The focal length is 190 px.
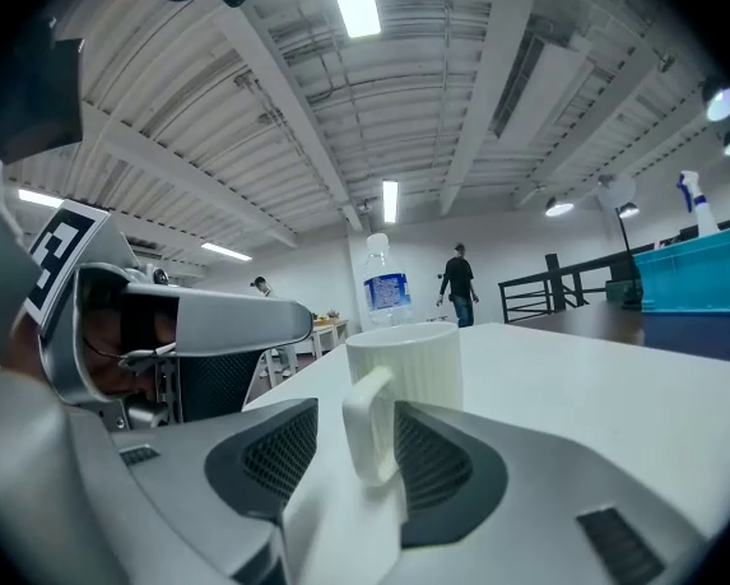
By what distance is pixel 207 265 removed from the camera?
4531 millimetres

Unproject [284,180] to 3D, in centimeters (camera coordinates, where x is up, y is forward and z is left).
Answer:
(165.5, 247.8, 115.7)

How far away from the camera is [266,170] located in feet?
7.151

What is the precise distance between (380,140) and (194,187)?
236.8 cm

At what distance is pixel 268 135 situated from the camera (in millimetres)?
1663

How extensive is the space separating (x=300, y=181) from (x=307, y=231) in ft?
5.600

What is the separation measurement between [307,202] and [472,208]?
337.3cm

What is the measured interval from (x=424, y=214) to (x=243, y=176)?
11.091ft

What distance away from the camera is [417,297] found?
12.635ft

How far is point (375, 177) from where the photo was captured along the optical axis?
2.830 meters

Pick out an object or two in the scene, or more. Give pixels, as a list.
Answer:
- cup (405, 368)

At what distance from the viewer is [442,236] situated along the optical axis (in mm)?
3817

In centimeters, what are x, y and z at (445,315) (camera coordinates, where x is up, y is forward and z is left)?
(-45.8, 374.9, -164.2)

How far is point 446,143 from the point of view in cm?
219.2

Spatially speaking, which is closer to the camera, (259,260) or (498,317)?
(498,317)

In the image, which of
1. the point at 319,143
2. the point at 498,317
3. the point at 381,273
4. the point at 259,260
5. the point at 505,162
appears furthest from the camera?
the point at 259,260

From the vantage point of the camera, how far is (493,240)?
11.930 ft

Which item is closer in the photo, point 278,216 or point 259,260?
point 278,216
